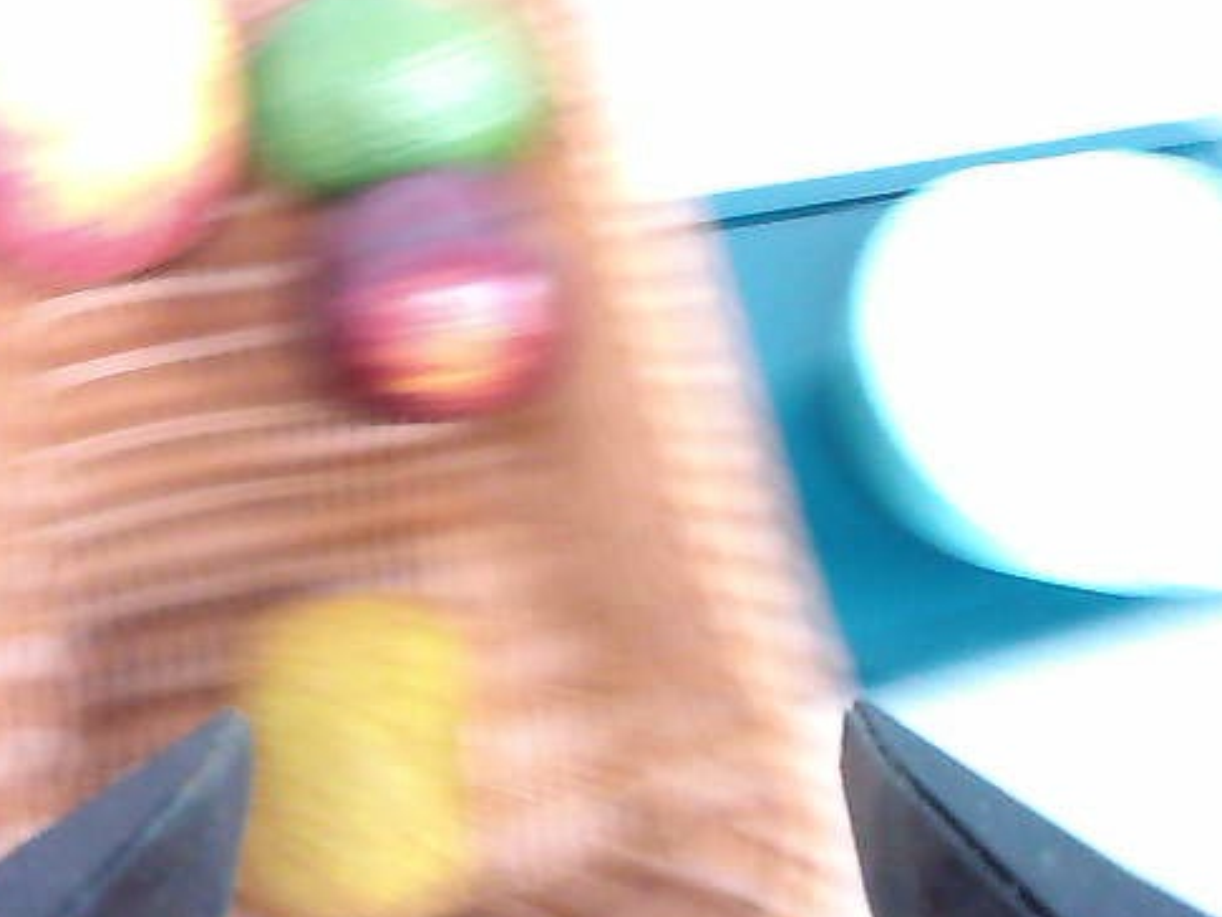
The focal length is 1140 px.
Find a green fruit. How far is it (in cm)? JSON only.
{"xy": [394, 91], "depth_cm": 27.8}
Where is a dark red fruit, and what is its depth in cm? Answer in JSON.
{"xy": [444, 296], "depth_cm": 25.7}
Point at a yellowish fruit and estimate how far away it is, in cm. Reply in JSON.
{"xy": [359, 762], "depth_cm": 22.8}
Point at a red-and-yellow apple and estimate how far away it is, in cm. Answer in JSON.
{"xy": [66, 99], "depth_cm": 24.9}
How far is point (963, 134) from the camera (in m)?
0.386
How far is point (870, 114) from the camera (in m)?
0.383
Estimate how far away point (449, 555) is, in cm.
29.6
